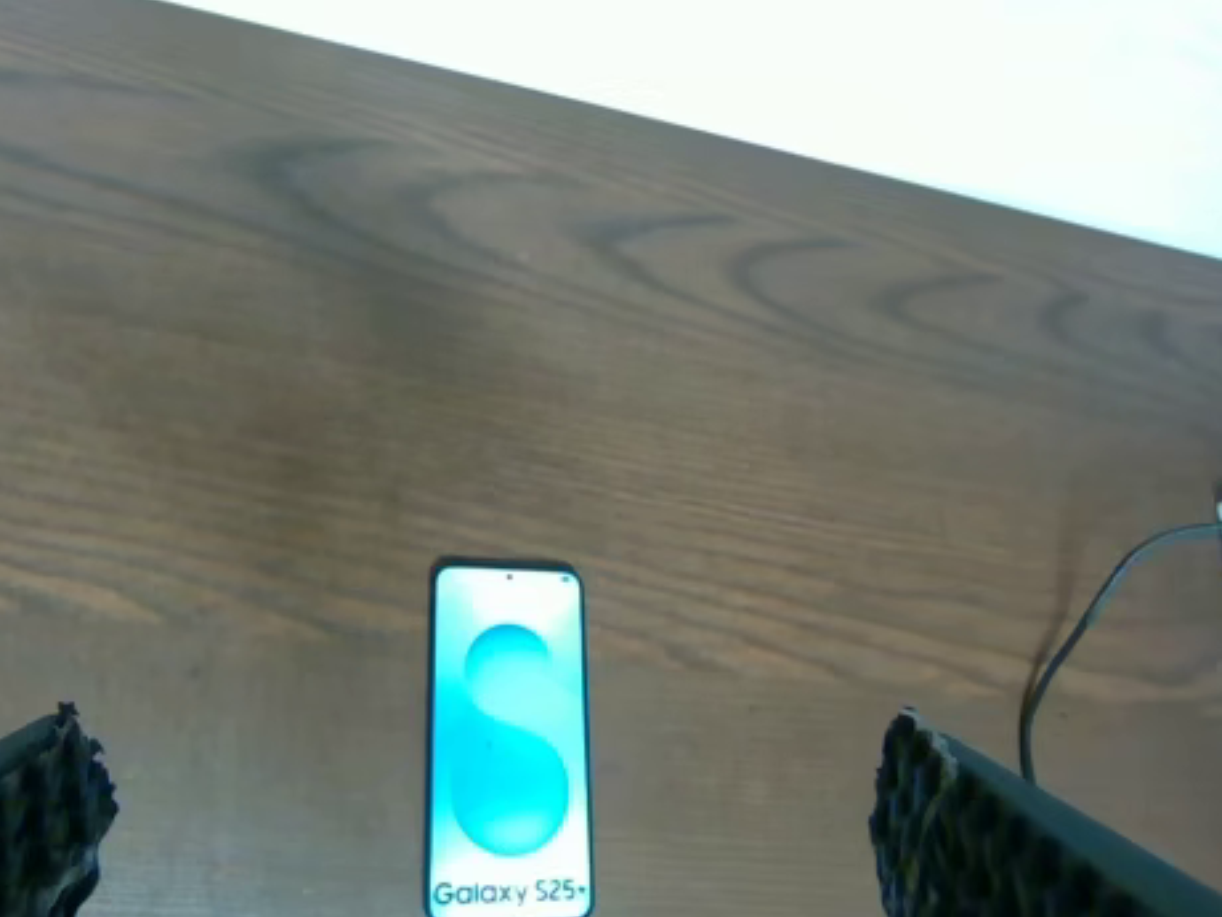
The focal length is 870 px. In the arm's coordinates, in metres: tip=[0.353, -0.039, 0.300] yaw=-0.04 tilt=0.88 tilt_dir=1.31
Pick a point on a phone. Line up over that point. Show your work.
Phone: at (508, 814)
Where the gripper would land: (304, 812)
Error right in the image ≈ 0.090 m
Error up in the image ≈ 0.002 m
Image right, in the arm's axes = (cos(yaw), sin(yaw)) = (cos(-0.04), sin(-0.04)) = (0.999, -0.040)
Image up, in the arm's axes = (-sin(yaw), cos(yaw)) = (0.040, 0.999)
Move = error right × image right + error up × image up = 0.090 × (0.999, -0.040) + 0.002 × (0.040, 0.999) = (0.090, -0.002) m
Target = tip + move = (0.353, -0.039) + (0.090, -0.002) = (0.443, -0.041) m
Length of the move = √(0.090² + (-0.002)²) = 0.090 m
Already lined up (within 0.02 m)? 0.090 ≥ 0.02, so no
